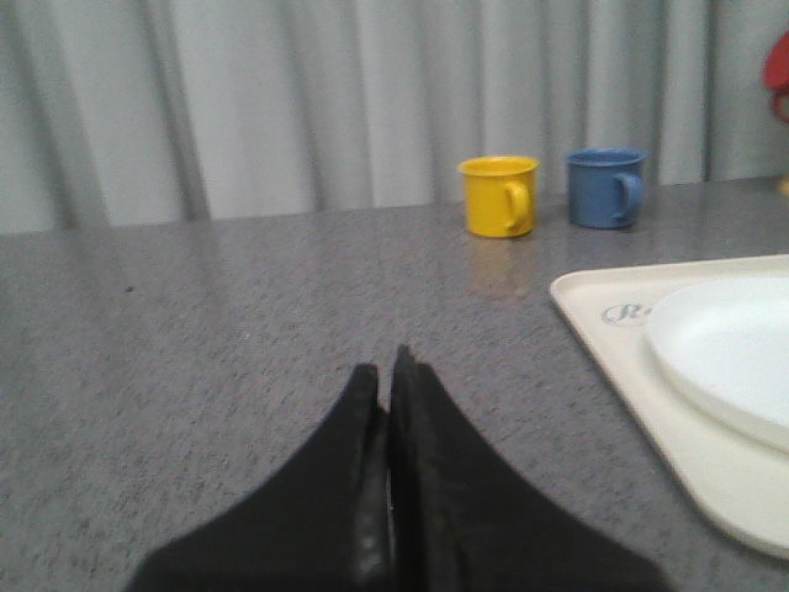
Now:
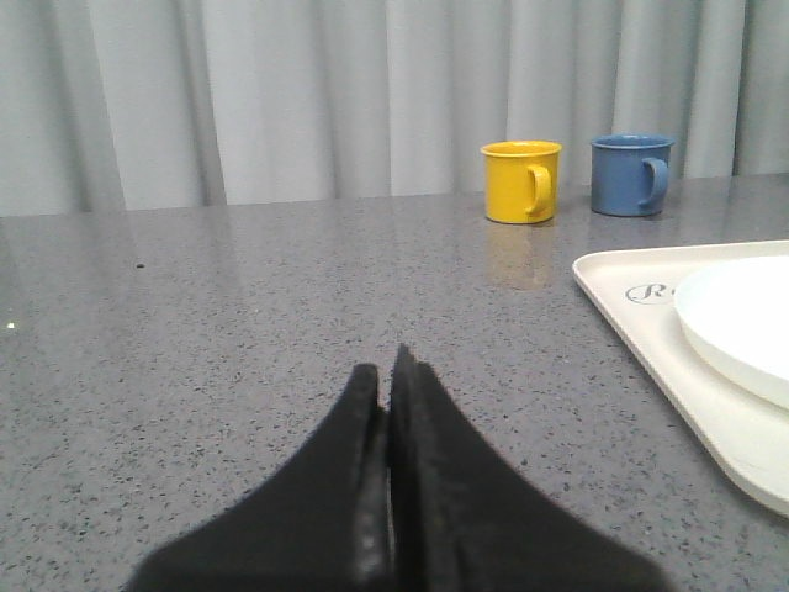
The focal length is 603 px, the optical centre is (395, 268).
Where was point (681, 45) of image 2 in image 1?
[653, 57]
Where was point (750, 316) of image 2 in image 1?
[718, 338]
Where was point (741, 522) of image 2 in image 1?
[711, 552]
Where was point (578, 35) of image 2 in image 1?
[554, 48]
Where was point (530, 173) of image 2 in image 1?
[508, 191]
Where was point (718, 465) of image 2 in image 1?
[687, 493]
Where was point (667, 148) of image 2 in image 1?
[638, 163]
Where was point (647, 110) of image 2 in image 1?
[622, 121]
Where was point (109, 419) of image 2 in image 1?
[110, 455]
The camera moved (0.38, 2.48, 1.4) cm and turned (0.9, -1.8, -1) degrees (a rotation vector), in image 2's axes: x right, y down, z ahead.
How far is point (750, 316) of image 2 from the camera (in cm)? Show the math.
In image 1: (718, 338)
Lens distortion: small
Without the rotation = (718, 338) rotated by (-0.9, 1.8, 1) degrees = (742, 355)
Shift in y = 355 - 316 = 39 px
Pixels from centre = 355 - 268 = 87 px
Depth = (focal length * move down - pixels from centre * move ahead) / shift = (603 * 2.48 - 87 * 1.4) / 39 = (1495.44 - 121.8) / 39 = 1373.64 / 39 = 35.2 cm
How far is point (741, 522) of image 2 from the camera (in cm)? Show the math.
In image 1: (711, 552)
Lens distortion: small
Without the rotation = (711, 552) rotated by (-0.9, 1.8, 1) degrees = (733, 574)
Shift in y = 574 - 522 = 52 px
Pixels from centre = 574 - 268 = 306 px
Depth = (focal length * move down - pixels from centre * move ahead) / shift = (603 * 2.48 - 306 * 1.4) / 52 = (1495.44 - 428.4) / 52 = 1067.04 / 52 = 20.5 cm
